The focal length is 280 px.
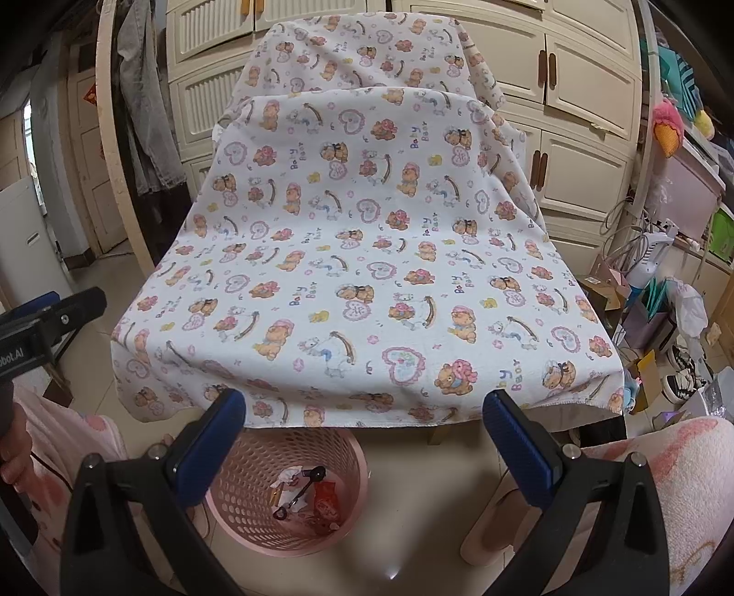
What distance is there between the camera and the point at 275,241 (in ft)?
1.24

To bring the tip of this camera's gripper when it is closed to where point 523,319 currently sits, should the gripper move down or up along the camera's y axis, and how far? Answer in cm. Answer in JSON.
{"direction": "up", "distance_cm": 2.7}

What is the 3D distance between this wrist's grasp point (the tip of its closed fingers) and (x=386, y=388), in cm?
8.4

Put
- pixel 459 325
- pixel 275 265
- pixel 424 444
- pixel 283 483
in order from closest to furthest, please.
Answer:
pixel 459 325
pixel 275 265
pixel 283 483
pixel 424 444

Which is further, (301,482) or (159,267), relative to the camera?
(301,482)

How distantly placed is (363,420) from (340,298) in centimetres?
12.3

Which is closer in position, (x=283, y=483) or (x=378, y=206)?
(x=378, y=206)

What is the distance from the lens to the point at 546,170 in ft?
1.85

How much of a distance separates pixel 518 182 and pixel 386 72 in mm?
328

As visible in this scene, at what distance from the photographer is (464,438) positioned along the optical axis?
55.7 centimetres

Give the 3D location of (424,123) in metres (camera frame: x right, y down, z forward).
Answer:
(0.077, -0.242, 0.301)

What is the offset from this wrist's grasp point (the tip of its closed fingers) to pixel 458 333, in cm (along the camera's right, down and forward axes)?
(8.0, -1.5, 10.4)

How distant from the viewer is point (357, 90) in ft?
0.92

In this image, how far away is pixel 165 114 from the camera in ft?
1.43

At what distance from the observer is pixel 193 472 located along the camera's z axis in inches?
2.38

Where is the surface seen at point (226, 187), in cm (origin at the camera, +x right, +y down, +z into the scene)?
(-20.3, -18.0, 35.1)

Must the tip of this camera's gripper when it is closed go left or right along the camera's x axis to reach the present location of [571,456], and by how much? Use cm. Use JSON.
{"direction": "right", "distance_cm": 6.1}

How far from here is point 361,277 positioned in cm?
30.2

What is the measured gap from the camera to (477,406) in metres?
0.21

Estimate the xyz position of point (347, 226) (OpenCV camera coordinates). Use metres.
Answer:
(-0.024, -0.119, 0.388)

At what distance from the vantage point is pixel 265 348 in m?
0.22

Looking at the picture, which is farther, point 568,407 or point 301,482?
point 301,482

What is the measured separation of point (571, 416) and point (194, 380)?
0.44 meters

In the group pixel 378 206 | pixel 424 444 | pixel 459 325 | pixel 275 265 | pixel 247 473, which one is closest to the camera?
pixel 459 325

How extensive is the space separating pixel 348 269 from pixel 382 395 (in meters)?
0.15

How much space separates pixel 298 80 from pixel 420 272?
452mm

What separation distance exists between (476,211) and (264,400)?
0.37 meters
